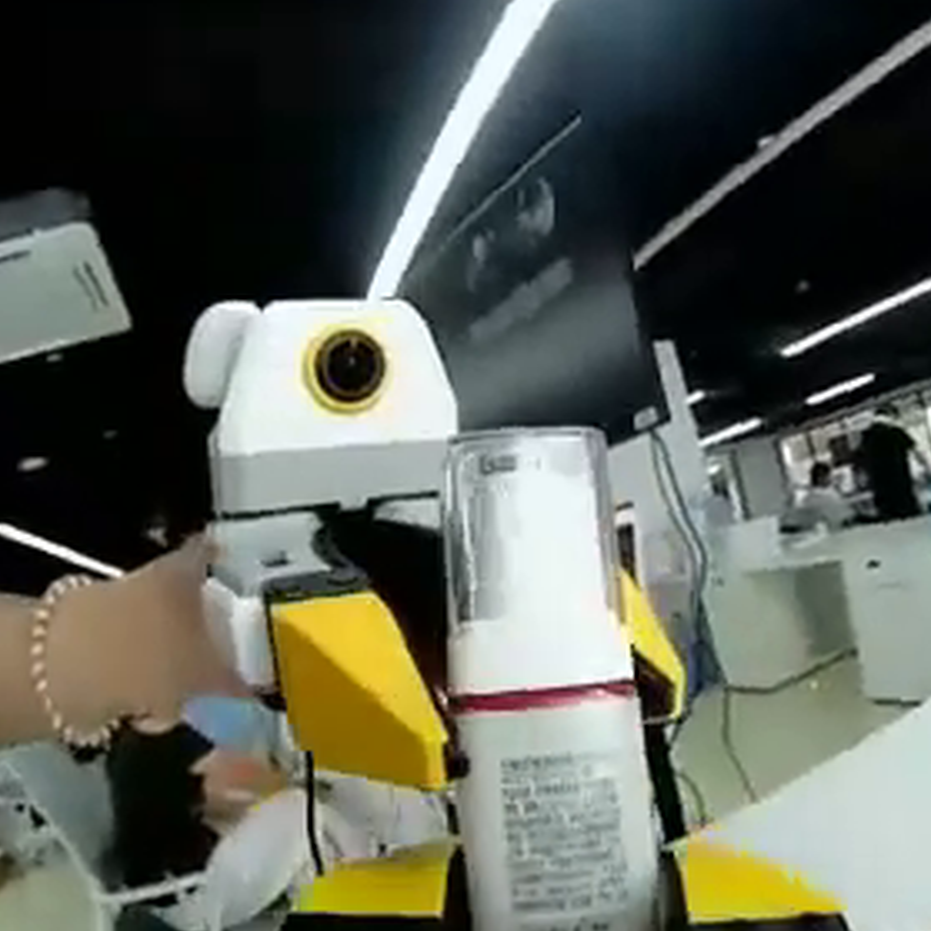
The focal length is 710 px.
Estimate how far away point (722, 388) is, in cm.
575.1
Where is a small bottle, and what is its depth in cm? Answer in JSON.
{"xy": [555, 795], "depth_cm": 10.1}
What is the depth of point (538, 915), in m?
0.094
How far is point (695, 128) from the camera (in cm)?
273.6
